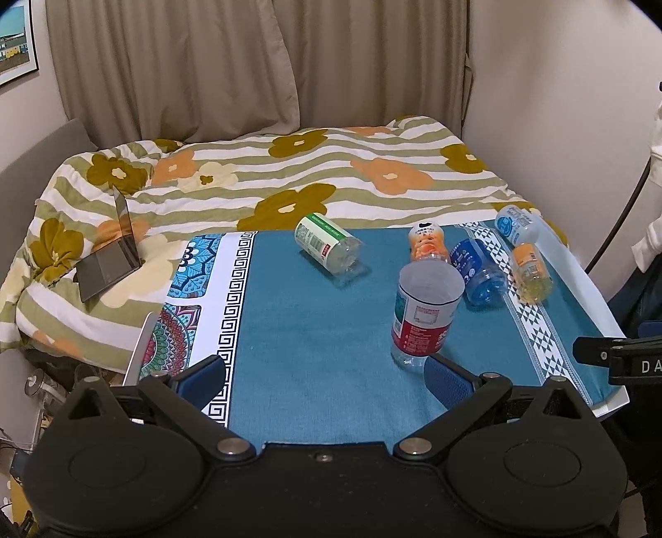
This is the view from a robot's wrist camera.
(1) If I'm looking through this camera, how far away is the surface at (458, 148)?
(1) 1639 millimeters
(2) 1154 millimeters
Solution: 2
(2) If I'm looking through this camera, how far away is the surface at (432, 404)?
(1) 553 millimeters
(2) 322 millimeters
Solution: 2
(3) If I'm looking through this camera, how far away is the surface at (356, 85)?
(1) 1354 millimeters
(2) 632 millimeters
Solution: 1
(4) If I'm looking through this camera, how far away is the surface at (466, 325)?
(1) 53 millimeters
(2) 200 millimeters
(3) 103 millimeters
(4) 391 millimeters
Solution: 4
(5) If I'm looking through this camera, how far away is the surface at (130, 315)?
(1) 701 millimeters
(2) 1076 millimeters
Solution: 1
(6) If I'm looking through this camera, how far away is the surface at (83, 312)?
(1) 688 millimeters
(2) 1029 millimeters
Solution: 1
